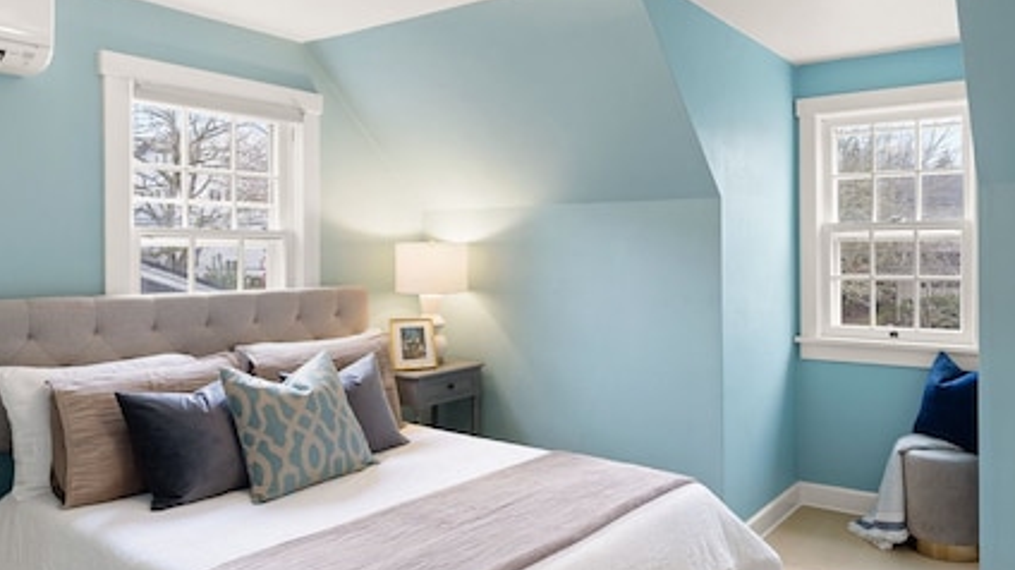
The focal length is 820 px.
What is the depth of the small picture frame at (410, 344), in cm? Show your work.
Opposite edges: (413, 317), (413, 370)
Physical size ≈ 27.5 cm
Apparent size = 370 − 317 = 53 px
Distance = focal length × physical size ÷ apparent size = 820 × 27.5 ÷ 53 = 425.5 cm
